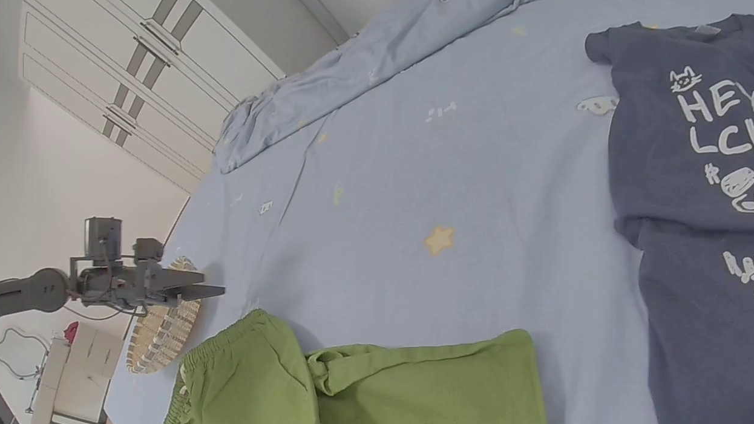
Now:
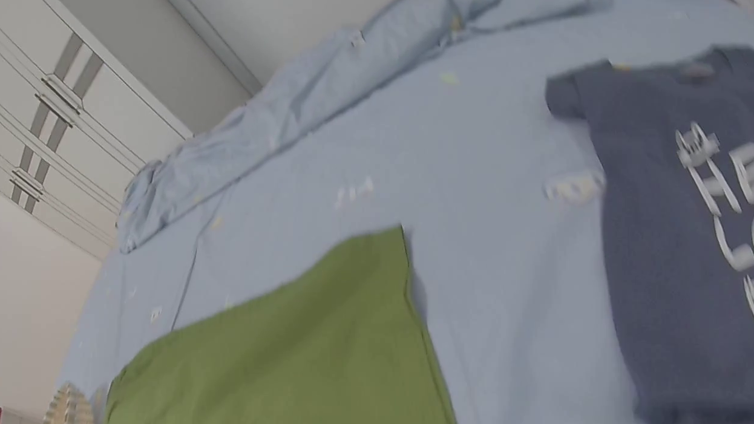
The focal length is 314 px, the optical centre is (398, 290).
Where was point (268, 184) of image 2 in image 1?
[368, 109]
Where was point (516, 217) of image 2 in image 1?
[554, 123]
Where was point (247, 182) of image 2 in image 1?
[347, 109]
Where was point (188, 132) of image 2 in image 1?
[281, 73]
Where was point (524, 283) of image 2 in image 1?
[553, 159]
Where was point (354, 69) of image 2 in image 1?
[441, 21]
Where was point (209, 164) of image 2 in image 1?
[311, 96]
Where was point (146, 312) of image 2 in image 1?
[256, 208]
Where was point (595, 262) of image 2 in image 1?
[601, 148]
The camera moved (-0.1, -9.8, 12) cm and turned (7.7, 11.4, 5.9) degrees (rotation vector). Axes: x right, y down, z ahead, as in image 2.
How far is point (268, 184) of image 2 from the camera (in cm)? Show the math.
Match in image 1: (368, 109)
Lens distortion: too large to triangulate
Estimated depth: about 46.5 cm
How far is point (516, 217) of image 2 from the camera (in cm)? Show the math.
Match in image 1: (554, 123)
Lens distortion: too large to triangulate
Estimated depth: about 22.9 cm
